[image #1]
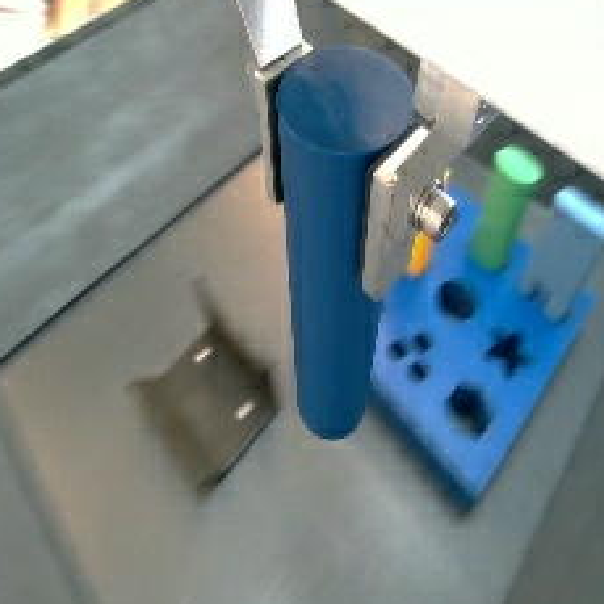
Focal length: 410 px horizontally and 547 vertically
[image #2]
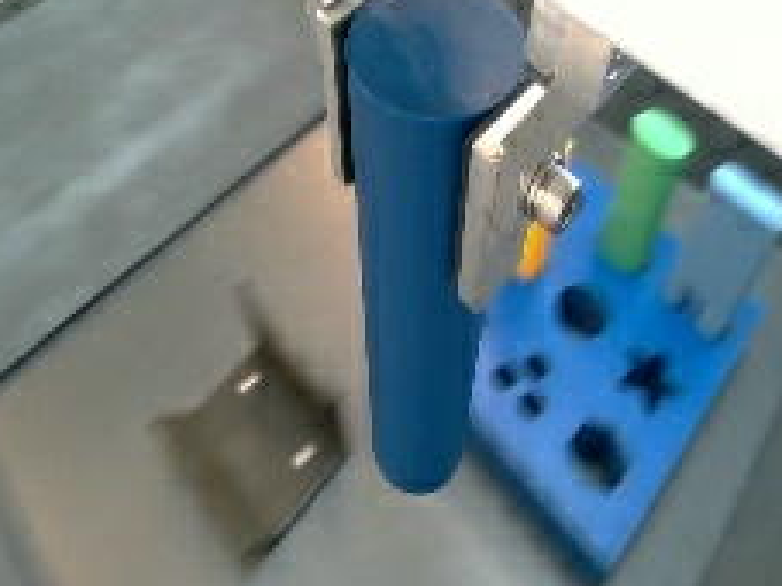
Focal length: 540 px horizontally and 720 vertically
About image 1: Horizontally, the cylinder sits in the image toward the right.
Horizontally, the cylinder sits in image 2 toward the right.
